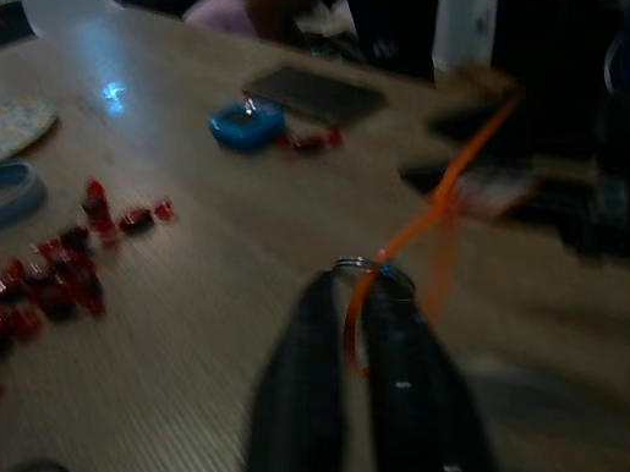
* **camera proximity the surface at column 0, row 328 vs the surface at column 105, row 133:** The surface at column 0, row 328.
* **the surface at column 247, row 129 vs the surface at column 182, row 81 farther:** The surface at column 182, row 81.
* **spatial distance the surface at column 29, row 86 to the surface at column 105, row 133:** 25.6 centimetres.
